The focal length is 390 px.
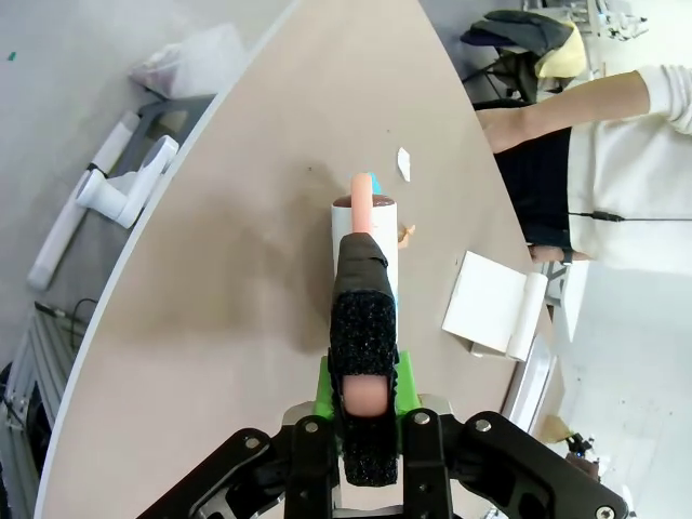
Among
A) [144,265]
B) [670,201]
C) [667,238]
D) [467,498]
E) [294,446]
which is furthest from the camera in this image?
[467,498]

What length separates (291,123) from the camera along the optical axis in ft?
0.767

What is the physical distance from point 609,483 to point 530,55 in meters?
3.853

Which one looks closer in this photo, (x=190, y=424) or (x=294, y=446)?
(x=294, y=446)

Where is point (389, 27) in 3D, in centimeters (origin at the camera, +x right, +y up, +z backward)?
(3.1, 21.8, -28.9)

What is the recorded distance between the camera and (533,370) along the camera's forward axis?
3.141 feet

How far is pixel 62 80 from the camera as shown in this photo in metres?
0.690

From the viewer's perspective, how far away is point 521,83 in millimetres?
2195

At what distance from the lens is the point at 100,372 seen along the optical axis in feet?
0.546

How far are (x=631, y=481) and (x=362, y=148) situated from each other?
4.265 metres

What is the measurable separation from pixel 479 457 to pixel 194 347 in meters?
0.169

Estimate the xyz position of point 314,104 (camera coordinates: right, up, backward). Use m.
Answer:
(-0.027, 0.119, -0.245)

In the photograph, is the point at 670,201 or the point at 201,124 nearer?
the point at 201,124

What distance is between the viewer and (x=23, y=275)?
0.713 metres

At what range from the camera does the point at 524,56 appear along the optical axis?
2115 millimetres

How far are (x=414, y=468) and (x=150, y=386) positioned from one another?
164 mm

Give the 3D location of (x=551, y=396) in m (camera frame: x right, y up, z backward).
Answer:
(1.308, -0.769, -2.277)

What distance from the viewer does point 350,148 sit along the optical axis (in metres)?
0.280

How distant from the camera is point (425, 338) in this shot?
1.387ft

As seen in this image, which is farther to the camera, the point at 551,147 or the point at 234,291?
the point at 551,147

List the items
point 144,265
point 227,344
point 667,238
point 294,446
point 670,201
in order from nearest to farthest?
point 294,446 < point 144,265 < point 227,344 < point 670,201 < point 667,238

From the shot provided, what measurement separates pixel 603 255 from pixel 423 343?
0.573 metres

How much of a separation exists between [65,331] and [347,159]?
2.469ft
